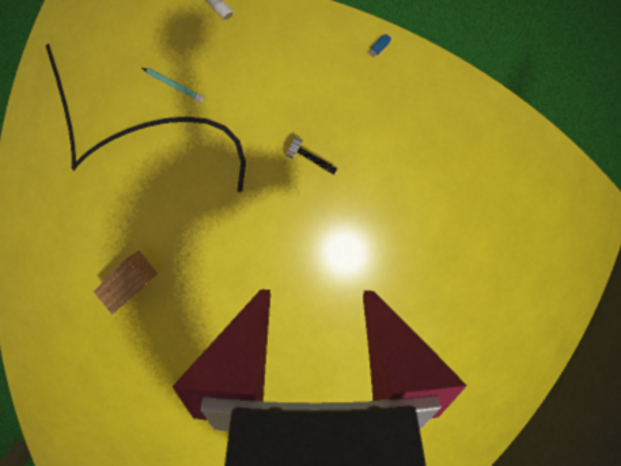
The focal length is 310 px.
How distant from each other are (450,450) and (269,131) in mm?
628

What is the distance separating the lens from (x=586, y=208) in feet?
1.240

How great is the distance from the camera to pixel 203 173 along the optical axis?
13.02 inches

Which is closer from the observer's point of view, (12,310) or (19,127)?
(19,127)

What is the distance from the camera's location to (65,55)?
279 mm

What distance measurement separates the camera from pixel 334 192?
13.64 inches

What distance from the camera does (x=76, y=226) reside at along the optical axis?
328 millimetres

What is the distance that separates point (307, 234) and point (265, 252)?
0.171 ft

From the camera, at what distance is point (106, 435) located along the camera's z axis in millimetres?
401

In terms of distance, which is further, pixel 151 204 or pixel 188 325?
pixel 188 325

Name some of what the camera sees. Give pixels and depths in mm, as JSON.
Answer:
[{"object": "plug", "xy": [379, 45], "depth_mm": 308}, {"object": "battery", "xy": [216, 3], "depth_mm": 278}, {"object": "pen", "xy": [174, 84], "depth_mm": 301}, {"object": "bolt", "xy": [310, 156], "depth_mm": 321}, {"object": "block", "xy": [125, 281], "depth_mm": 312}]

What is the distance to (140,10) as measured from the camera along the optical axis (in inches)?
11.03

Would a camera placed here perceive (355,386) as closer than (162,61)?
No

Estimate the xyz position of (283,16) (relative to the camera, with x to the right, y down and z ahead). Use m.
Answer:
(-0.028, -0.249, 0.300)

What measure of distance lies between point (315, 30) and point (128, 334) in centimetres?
45.4

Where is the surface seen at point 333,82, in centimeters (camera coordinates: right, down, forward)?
(2.7, -16.8, 32.1)

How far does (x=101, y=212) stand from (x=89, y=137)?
0.318 ft

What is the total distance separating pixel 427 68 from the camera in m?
0.324
